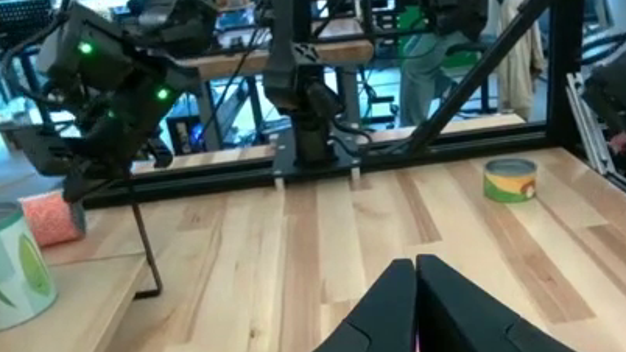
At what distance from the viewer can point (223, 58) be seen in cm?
191.6

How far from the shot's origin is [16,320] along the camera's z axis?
410mm

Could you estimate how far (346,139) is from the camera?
0.78 m

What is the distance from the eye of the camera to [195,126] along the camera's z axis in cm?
249.6

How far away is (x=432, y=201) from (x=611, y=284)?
236 mm

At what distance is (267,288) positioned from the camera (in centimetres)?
48.6

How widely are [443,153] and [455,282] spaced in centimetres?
65.4

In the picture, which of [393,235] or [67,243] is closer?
[393,235]

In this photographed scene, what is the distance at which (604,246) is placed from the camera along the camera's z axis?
466 millimetres

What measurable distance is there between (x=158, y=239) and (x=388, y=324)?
1.907 feet

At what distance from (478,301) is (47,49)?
1.723ft

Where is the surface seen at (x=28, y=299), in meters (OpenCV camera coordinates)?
(-0.217, 0.096, 0.407)

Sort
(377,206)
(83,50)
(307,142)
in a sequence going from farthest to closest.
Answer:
(307,142) → (377,206) → (83,50)

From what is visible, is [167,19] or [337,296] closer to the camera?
[337,296]

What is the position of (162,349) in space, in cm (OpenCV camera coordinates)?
(-12.3, 14.4, 42.6)

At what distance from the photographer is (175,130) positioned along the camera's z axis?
256.5 centimetres

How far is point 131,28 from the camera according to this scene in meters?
0.53

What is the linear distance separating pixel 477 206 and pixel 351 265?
18.4 cm

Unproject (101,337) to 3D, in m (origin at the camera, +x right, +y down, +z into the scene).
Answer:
(-0.154, 0.119, 0.384)

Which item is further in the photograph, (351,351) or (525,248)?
(525,248)

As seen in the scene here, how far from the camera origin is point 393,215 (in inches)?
23.26

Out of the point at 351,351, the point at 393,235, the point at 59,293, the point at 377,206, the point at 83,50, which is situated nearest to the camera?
the point at 351,351

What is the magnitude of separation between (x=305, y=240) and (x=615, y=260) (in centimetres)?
31.5
